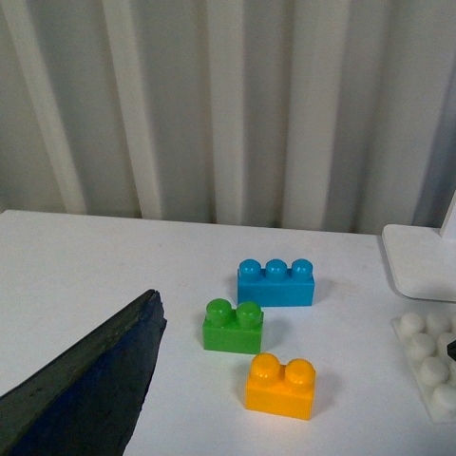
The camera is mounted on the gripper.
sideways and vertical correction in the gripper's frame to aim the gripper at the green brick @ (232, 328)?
Left 0.061 meters; down 0.224 meters
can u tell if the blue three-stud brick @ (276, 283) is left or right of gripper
Left
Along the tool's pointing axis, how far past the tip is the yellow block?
0.156 meters
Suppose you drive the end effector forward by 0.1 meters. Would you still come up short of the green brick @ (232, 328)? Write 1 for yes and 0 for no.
1
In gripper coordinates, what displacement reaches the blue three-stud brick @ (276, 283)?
Left 0.014 meters; down 0.222 meters; forward 0.298 meters
